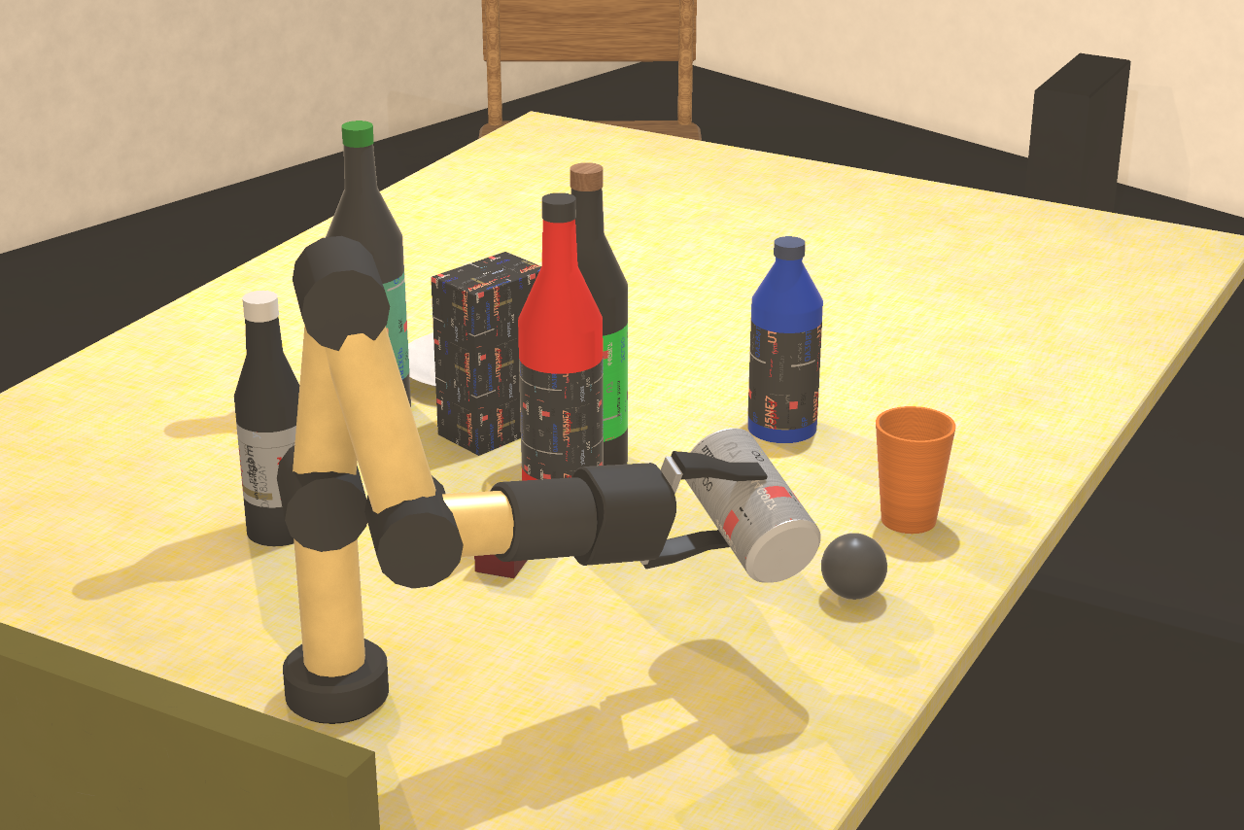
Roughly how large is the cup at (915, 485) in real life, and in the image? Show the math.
Physical span ≈ 11.6 cm
Edges: (915, 406), (915, 533)
Span in pixels = 533 − 406 = 127 px
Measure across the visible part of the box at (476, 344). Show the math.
Physical span ≈ 18.9 cm
Edges: (464, 448), (487, 257)
Span in pixels = √((487 − 464)² + (448 − 257)²) = 192 px
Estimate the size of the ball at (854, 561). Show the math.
Physical span ≈ 5.6 cm
Edges: (854, 533), (854, 599)
Span in pixels = 599 − 533 = 66 px
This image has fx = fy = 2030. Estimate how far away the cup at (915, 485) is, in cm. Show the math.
Distance = focal length × physical span / span in pixels = 2030 × 11.6 / 127 = 185.4 cm
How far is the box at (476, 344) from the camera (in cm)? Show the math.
Distance = focal length × physical span / span in pixels = 2030 × 18.9 / 192 = 199.8 cm
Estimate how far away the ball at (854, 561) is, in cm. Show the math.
Distance = focal length × physical span / span in pixels = 2030 × 5.6 / 66 = 172.2 cm
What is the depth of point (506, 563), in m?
1.770
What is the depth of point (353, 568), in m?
1.548
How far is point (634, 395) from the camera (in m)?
2.106
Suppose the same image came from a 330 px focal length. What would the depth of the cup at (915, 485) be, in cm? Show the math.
Distance = focal length × physical span / span in pixels = 330 × 11.6 / 127 = 30.1 cm
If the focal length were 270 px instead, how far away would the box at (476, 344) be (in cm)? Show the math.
Distance = focal length × physical span / span in pixels = 270 × 18.9 / 192 = 26.6 cm
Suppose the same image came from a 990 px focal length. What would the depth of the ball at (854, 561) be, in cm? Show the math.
Distance = focal length × physical span / span in pixels = 990 × 5.6 / 66 = 84.0 cm
